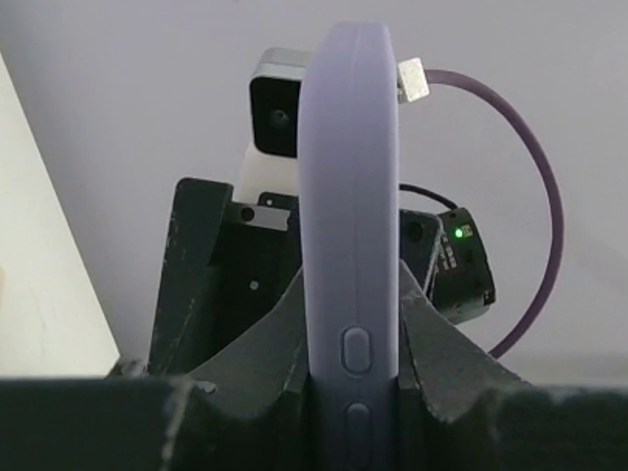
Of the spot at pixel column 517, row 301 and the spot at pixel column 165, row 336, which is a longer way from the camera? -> spot at pixel column 517, row 301
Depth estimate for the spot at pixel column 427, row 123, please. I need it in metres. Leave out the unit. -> 0.810
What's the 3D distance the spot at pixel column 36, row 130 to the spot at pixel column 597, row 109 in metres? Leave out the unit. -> 0.756
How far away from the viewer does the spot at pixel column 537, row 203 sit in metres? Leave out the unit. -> 0.836
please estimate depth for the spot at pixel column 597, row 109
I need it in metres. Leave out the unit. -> 0.794
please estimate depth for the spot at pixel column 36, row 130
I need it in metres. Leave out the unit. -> 0.825
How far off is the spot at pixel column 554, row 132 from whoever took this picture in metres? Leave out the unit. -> 0.806
